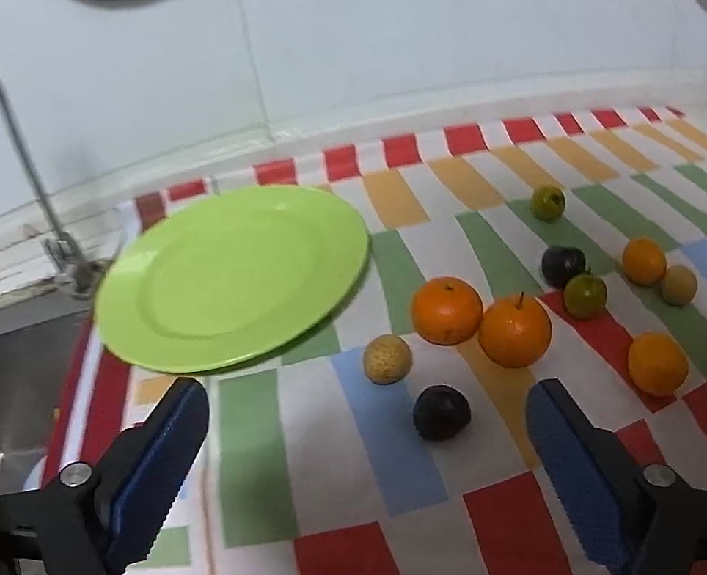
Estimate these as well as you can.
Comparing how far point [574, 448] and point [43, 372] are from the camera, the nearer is point [574, 448].
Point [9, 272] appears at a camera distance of 427 mm.
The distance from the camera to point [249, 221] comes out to 391 mm.
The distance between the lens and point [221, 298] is 321 mm.
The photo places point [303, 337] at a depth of 284 mm.
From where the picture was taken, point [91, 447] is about 234 mm away.
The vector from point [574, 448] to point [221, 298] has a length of 280 mm.
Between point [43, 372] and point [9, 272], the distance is 203 mm.
